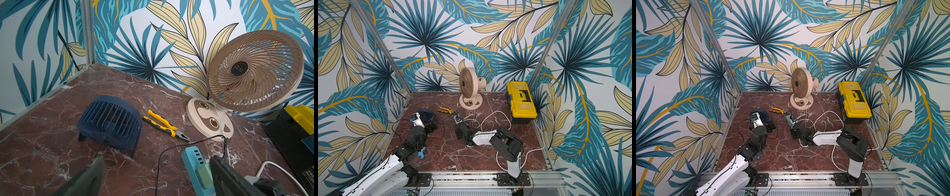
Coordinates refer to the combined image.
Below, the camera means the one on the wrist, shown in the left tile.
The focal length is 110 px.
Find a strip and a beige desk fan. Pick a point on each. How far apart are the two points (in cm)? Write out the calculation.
Strip: pixel (192, 161), depth ~ 31.0 cm
Beige desk fan: pixel (251, 71), depth ~ 32.5 cm
Gap in the image plane ~ 30.2 cm
Depth gap = 32.5 - 31.0 = 1.5 cm
Distance = sqrt(gap in the image plane**2 + depth gap**2) = sqrt(30.2**2 + 1.5**2) = 30.2 cm
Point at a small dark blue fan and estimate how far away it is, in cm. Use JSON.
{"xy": [110, 122], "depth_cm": 20.3}
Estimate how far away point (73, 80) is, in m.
0.425
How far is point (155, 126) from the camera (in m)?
0.379
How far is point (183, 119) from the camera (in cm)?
45.9
